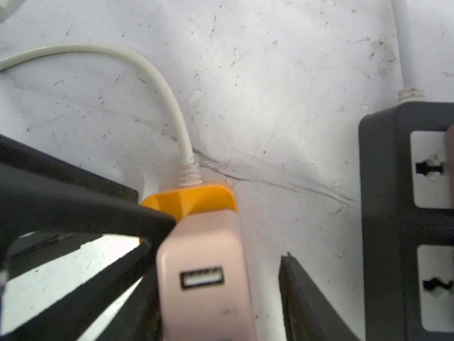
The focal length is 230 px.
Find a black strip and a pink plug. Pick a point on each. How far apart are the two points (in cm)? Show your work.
Black strip: pixel (388, 223), depth ≈ 11.6 cm
Pink plug: pixel (207, 276), depth ≈ 6.6 cm
Difference in the image plane ≈ 8.7 cm
Depth difference = 11.6 - 6.6 = 5.0 cm
Distance = √(difference in the image plane² + depth difference²) = √(8.7² + 5.0²) = 10.0 cm
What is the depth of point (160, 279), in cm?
6.6
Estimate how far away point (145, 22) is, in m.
0.158
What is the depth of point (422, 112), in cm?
11.3
